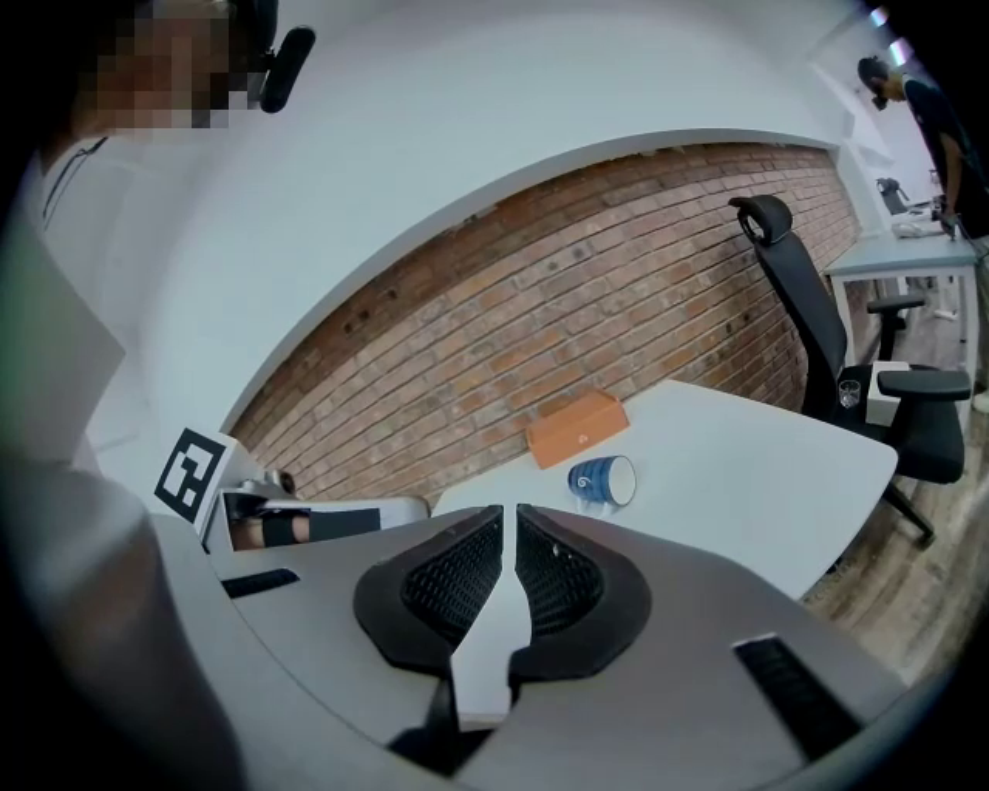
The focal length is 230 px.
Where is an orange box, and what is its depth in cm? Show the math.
Position in the image: (595, 416)
Edge pixels: (530, 450), (620, 404)
Apparent size = sqrt((620 - 530)^2 + (450 - 404)^2) = 101 px
Real size: about 23.5 cm
Distance from the camera = focal length * real size / apparent size = 230 * 23.5 / 101 = 53.5 cm
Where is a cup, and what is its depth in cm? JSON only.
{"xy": [606, 482], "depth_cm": 30.4}
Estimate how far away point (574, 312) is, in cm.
61.6
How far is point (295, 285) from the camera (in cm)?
51.1
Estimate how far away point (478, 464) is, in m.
0.713
